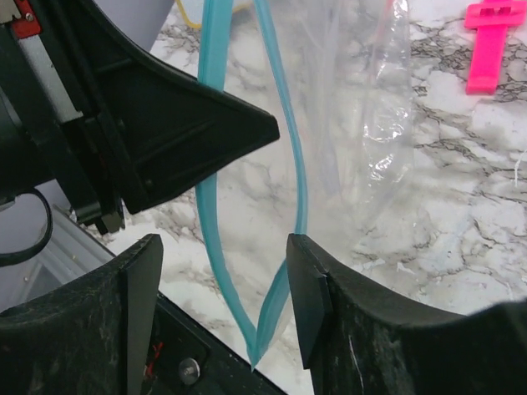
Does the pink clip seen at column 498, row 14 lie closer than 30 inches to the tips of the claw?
yes
